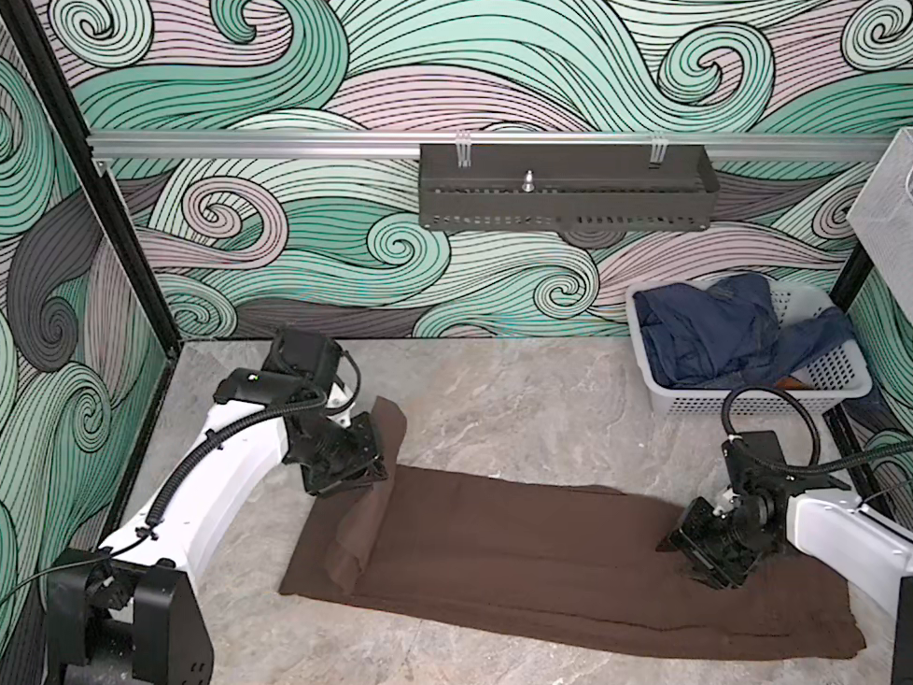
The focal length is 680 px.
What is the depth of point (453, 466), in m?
1.08
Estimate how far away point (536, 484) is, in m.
1.05
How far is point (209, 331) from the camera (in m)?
1.27
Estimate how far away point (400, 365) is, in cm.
122.5
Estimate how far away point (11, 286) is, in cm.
85.1
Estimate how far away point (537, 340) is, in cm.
126.5
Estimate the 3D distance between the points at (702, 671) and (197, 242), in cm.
100.4
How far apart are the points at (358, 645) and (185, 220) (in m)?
0.72
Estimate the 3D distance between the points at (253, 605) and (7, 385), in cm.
41.7
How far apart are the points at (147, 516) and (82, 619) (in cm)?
7.5
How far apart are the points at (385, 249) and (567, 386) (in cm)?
39.2
